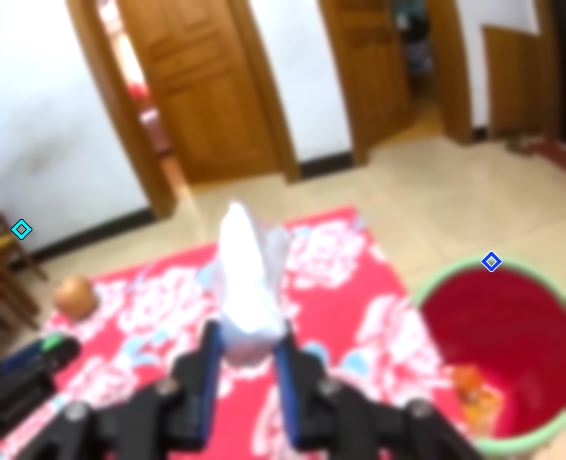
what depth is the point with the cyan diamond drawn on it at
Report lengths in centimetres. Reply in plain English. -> Maybe 178 centimetres.
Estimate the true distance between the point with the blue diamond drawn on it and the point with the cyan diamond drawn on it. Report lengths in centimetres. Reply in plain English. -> Looks like 278 centimetres.
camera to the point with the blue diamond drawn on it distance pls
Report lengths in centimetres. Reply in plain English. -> Depth: 33 centimetres.
